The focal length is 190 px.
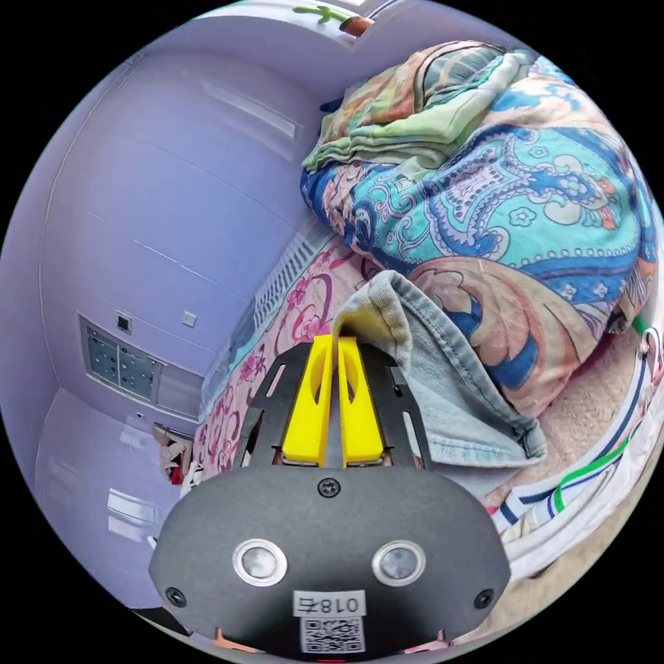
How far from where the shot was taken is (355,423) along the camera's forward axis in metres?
0.069

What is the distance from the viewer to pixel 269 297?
2.977 ft

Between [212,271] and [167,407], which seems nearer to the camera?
[212,271]

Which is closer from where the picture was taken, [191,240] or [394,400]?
[394,400]

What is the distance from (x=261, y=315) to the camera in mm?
862

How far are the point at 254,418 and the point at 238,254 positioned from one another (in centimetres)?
123.3

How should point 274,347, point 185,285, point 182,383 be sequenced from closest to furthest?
point 274,347 < point 185,285 < point 182,383

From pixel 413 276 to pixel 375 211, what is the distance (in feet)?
0.343

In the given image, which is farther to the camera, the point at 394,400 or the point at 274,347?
the point at 274,347

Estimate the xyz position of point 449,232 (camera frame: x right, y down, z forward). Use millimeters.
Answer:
(91, -84, 125)

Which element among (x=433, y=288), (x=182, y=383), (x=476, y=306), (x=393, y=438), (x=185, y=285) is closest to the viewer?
(x=393, y=438)

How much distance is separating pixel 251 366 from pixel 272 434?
2.215 feet

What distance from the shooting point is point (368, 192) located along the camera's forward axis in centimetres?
22.3

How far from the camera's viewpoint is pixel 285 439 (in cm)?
6.2

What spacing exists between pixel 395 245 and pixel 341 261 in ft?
0.862

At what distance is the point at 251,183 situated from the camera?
0.813 meters

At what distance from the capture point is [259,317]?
0.881 m

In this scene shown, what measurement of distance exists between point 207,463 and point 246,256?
112.7 cm

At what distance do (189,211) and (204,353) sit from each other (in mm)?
1047

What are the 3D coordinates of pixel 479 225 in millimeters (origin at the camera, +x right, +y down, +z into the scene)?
(102, -79, 101)

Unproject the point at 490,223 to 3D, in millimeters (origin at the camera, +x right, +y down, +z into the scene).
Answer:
(105, -78, 92)

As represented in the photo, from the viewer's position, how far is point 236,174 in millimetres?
755

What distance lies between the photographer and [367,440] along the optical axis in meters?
0.062
